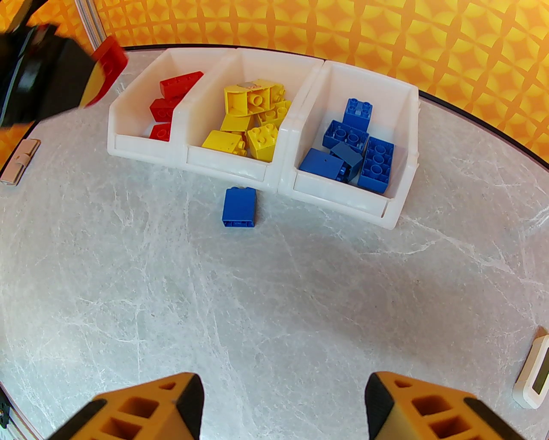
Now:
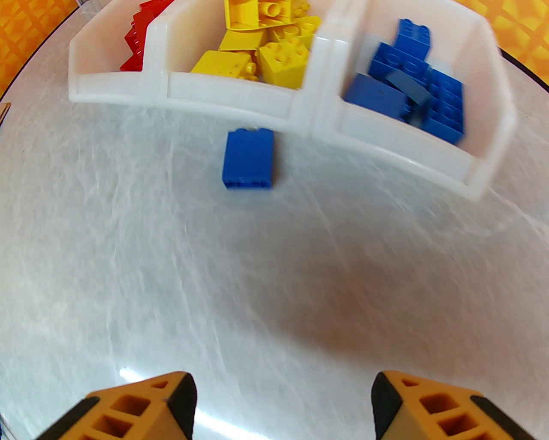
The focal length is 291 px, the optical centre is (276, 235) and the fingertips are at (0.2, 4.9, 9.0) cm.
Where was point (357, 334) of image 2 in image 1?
[308, 319]
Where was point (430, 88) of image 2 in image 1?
[366, 152]
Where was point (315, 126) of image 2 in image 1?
[279, 186]
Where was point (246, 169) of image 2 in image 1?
[237, 215]
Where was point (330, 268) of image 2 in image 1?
[291, 277]
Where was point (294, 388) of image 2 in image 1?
[266, 358]
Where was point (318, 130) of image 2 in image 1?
[281, 189]
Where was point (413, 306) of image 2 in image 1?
[349, 302]
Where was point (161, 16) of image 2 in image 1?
[182, 103]
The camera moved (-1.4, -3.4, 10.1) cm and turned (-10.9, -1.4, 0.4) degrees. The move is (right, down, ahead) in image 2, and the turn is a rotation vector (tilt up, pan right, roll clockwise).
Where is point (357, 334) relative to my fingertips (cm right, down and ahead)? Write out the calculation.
Same point in image 1: (308, 319)
Lens distortion: small
Without the rotation = (308, 319) rotated by (10.9, 1.4, -0.4) degrees = (314, 261)
Disparity in y = 261 - 334 = -73 px
Pixels from centre = 261 - 235 = 26 px
Depth = (focal length * move down - pixels from centre * move ahead) / disparity = (291 * (-3.4) - 26 * 10.1) / (-73) = (-989.4 - 262.6) / (-73) = -1252 / (-73) = 17.2 cm
Right of the camera ~ 5.1 cm
Down from the camera ~ 6.3 cm
Offset = (right, down, depth) - fingertips = (5.1, 6.3, 17.2) - (0.2, 4.9, 9.0) = (4.9, 1.4, 8.2) cm
Would closing now pinch that exact spot? no
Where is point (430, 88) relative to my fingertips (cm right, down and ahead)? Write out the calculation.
Same point in image 1: (366, 152)
Lens distortion: too large to triangulate
Depth by eye ~ 18.0 cm
Right of the camera ~ 12.2 cm
Down from the camera ~ -11.6 cm
Offset = (right, down, depth) - fingertips = (12.2, -11.6, 18.0) - (0.2, 4.9, 9.0) = (12.0, -16.5, 9.0) cm
Would closing now pinch that exact spot? no
